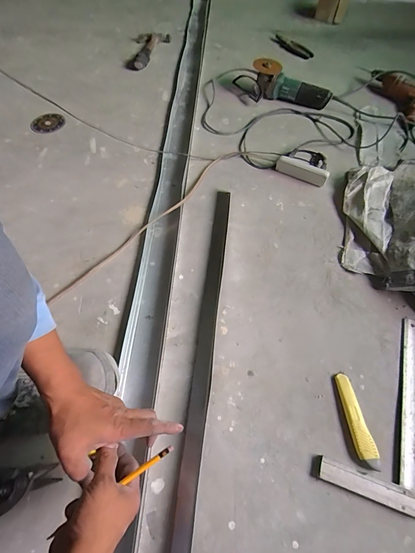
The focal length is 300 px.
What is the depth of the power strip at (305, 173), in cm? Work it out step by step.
Edges: (277, 161), (327, 180)
Actual size across the line of sight ≈ 15.0 cm
Apparent size = √((327 − 277)² + (180 − 161)²) = 53 px
Depth = focal length × actual size / apparent size = 300 × 15.0 / 53 = 84.9 cm
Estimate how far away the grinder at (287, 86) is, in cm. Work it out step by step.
Edges: (255, 78), (331, 97)
Actual size across the line of sight ≈ 28.2 cm
Apparent size = √((331 − 255)² + (97 − 78)²) = 78 px
Depth = focal length × actual size / apparent size = 300 × 28.2 / 78 = 108.5 cm
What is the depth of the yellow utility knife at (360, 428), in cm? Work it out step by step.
Edges: (336, 373), (376, 471)
Actual size across the line of sight ≈ 18.6 cm
Apparent size = √((376 − 336)² + (471 − 373)²) = 106 px
Depth = focal length × actual size / apparent size = 300 × 18.6 / 106 = 52.6 cm
